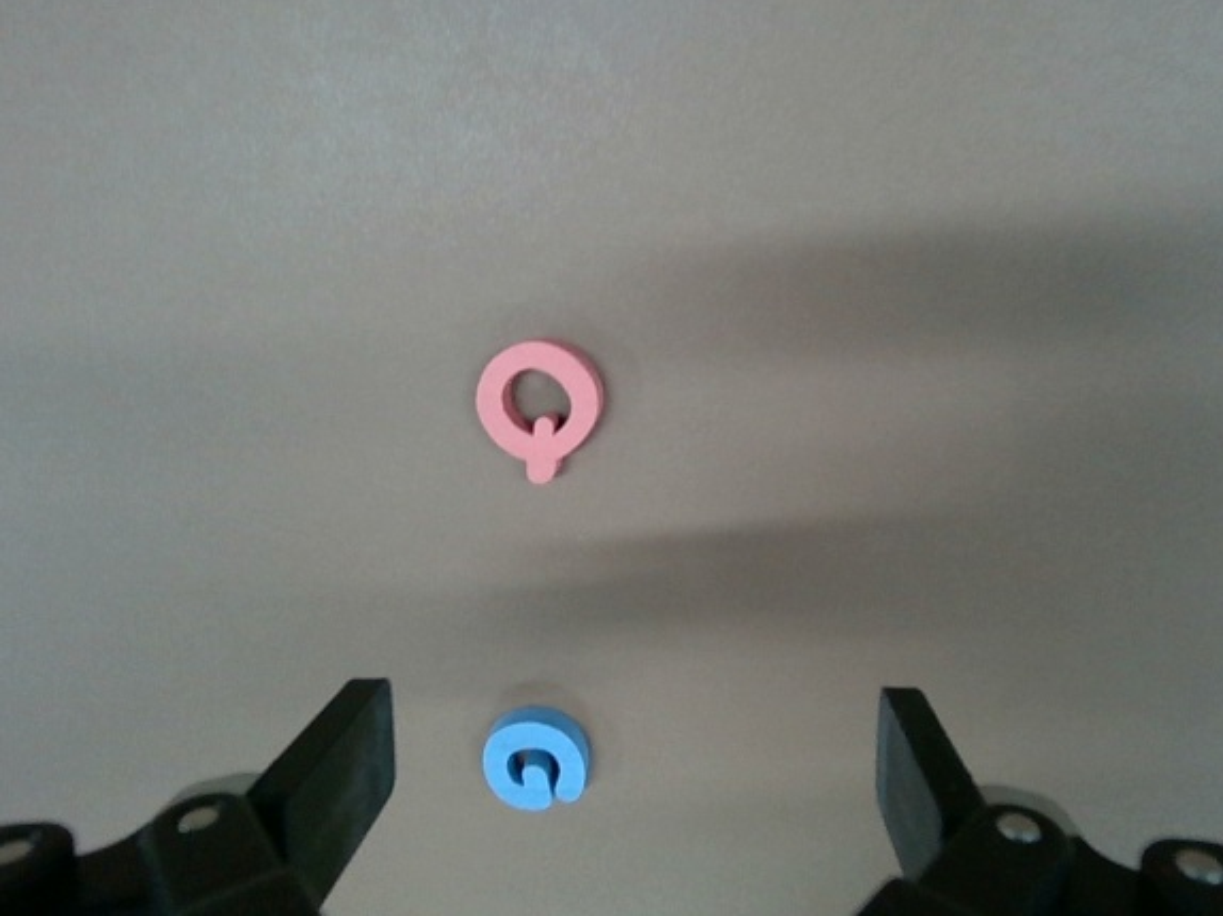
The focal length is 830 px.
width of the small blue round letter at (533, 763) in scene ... 3.3 cm
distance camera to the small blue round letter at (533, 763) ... 25.2 cm
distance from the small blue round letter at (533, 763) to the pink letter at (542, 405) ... 11.2 cm
